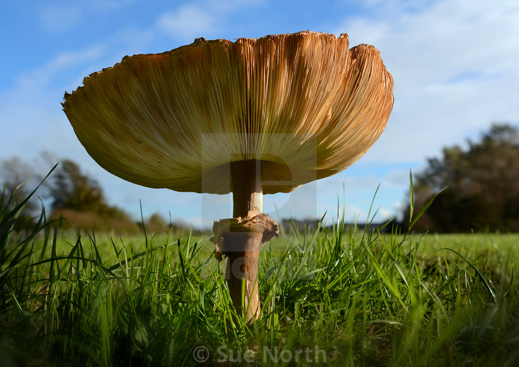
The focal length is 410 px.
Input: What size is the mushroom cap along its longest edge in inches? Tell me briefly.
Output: Estimated 6.3in.
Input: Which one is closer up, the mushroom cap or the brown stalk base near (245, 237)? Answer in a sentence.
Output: That's the mushroom cap.
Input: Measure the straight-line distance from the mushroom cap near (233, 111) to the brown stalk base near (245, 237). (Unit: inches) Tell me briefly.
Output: About 2.9in apart.
